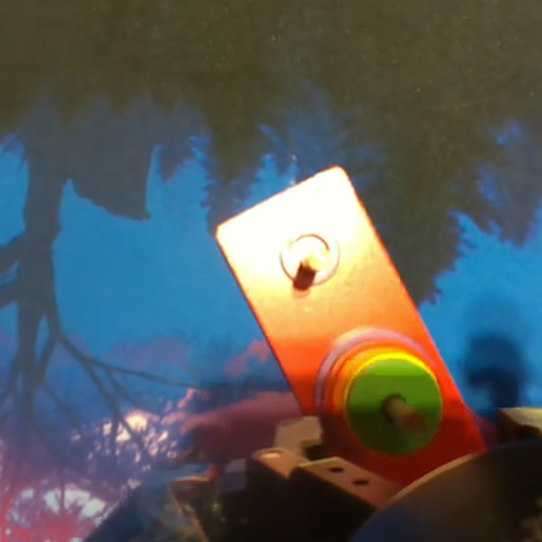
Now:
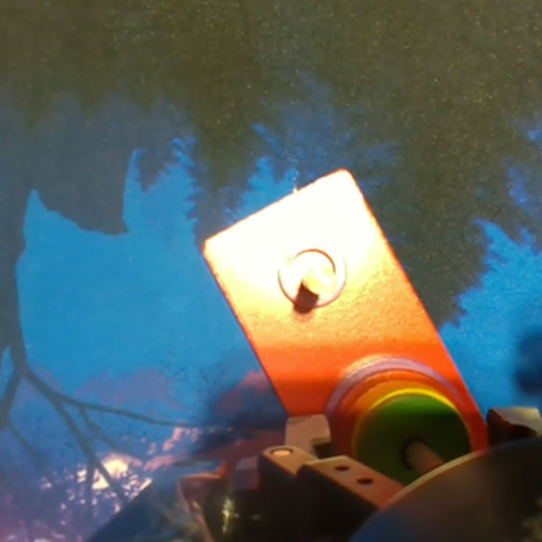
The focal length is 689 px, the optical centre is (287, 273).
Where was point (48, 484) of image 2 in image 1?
[77, 436]
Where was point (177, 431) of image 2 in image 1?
[190, 391]
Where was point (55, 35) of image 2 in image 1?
[88, 45]
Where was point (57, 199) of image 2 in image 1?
[88, 188]
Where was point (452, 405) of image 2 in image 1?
[430, 372]
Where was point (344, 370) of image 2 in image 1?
[336, 339]
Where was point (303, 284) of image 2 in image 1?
[301, 265]
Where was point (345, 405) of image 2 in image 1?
[337, 366]
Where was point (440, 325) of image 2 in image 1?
[419, 304]
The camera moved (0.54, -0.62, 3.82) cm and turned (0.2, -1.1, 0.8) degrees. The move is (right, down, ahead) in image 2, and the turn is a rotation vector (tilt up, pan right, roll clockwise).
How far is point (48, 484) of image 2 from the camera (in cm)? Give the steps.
In image 1: (77, 436)
Lens distortion: small
Without the rotation = (77, 436) rotated by (-0.2, 1.1, -0.8) degrees = (94, 440)
Shift in x = 94 - 48 = 46 px
Pixels from centre = 94 - 287 = -193 px
Depth = (focal length · move right - pixels from centre · move ahead) / shift = (689 · 0.54 - (-193) · 3.82) / 46 = (372.06 - (-737.26)) / 46 = 1109.32 / 46 = 24.1 cm
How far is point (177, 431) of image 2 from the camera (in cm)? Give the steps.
In image 1: (190, 391)
Lens distortion: small
Without the rotation = (190, 391) rotated by (-0.2, 1.1, -0.8) degrees = (205, 394)
Shift in y = 394 - 431 = -37 px
Pixels from centre = 394 - 273 = 121 px
Depth = (focal length · move down - pixels from centre · move ahead) / shift = (689 · (-0.62) - 121 · 3.82) / (-37) = (-427.18 - 462.22) / (-37) = -889.4 / (-37) = 24.0 cm
